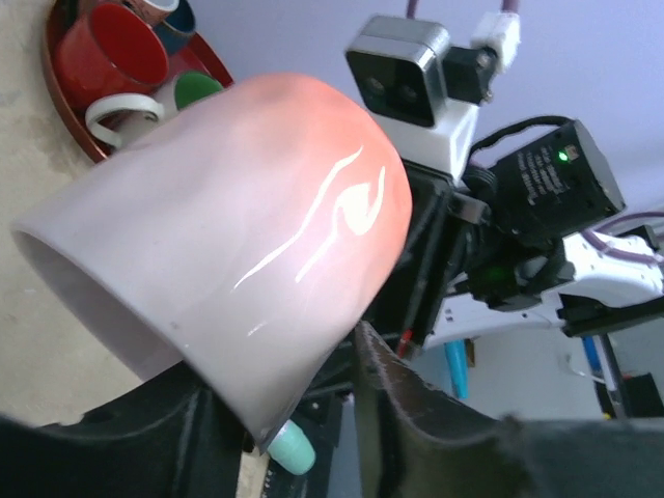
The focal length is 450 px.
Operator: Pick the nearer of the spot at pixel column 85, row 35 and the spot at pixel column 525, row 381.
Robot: spot at pixel column 85, row 35
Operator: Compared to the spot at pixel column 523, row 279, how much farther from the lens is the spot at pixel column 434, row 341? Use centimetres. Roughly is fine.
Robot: 27
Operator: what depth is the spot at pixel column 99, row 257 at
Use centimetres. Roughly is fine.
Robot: 9
